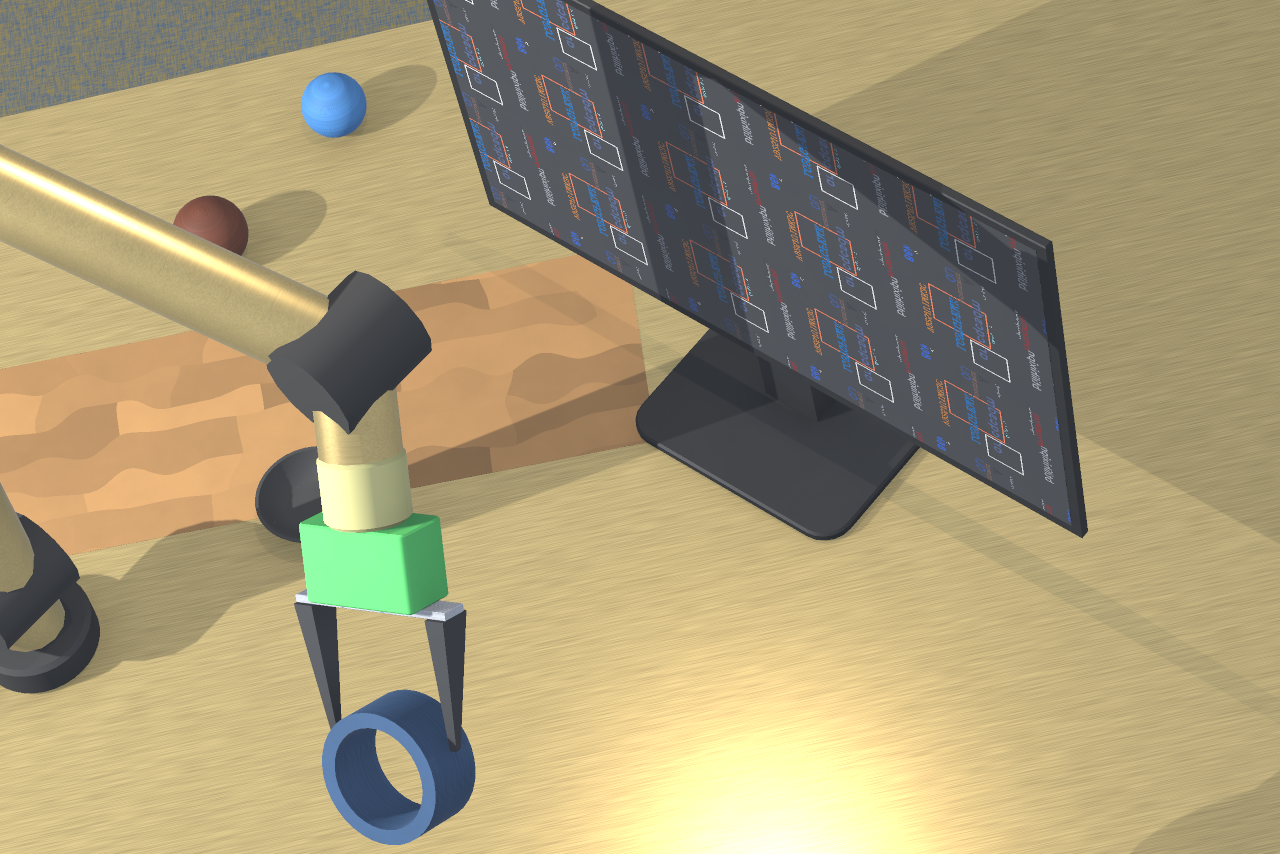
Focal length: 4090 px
What's the distance to the ball @ (333, 104) from the camera position?
A: 24.3 ft B: 5.8 ft C: 11.8 ft
C
Work out how far point (401, 818) is from the camera's viewpoint.
A: 22.4 ft B: 6.1 ft C: 9.4 ft D: 14.5 ft
C
What's the depth of the monitor @ (777, 266) in this frame?
A: 2.9 ft B: 10.5 ft C: 5.5 ft D: 1.5 ft
B
I'd like to know the distance between the monitor @ (777, 266) and the ball @ (333, 104).
A: 0.9 ft B: 1.9 ft
B
I need to know which is nearer the camera, point (21, 665) or point (306, 293).
A: point (21, 665) B: point (306, 293)
B
In this photo, does point (823, 166) lie less than 4.6 ft from the point the shot was taken from?
A: Yes B: No
B
Point (787, 323) closer than 25 ft to the lens?
A: Yes B: No
A
Guess how far point (464, 221) is from the lens.
A: 44.1 ft B: 18.2 ft C: 11.7 ft D: 28.4 ft
C
